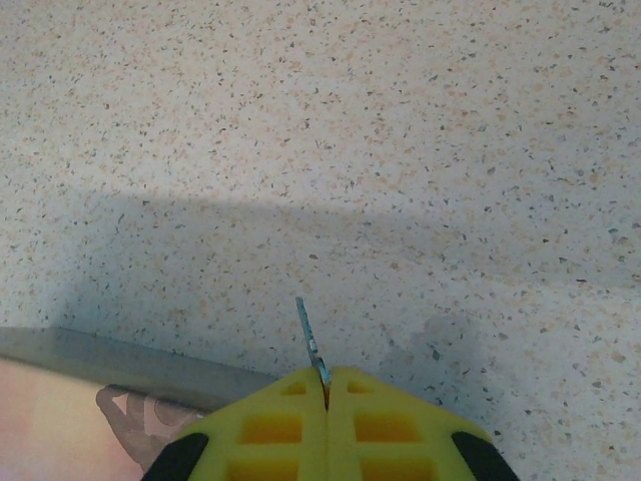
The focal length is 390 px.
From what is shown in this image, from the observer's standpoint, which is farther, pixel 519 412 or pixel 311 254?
pixel 311 254

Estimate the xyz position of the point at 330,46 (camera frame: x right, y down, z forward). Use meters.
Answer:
(0.004, -0.110, 0.217)

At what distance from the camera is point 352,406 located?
73mm

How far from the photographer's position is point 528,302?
0.530ft

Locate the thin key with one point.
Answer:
[308,336]

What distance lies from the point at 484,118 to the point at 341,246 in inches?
3.55

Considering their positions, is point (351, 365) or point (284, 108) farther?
point (284, 108)

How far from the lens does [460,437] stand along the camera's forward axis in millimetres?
62

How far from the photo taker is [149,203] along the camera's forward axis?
0.749 ft

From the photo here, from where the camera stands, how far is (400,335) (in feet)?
0.567

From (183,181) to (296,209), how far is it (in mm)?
73

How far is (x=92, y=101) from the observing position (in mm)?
261

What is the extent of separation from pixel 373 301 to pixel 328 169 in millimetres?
70

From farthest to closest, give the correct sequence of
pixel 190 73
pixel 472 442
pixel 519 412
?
1. pixel 190 73
2. pixel 519 412
3. pixel 472 442

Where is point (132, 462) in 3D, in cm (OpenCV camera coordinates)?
(-5.2, 6.0, 10.6)

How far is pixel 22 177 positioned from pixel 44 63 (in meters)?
0.089

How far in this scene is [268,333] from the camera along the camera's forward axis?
0.624 feet

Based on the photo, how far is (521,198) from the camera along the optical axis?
6.73 inches

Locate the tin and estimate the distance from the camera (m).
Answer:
(60, 422), 0.112 m
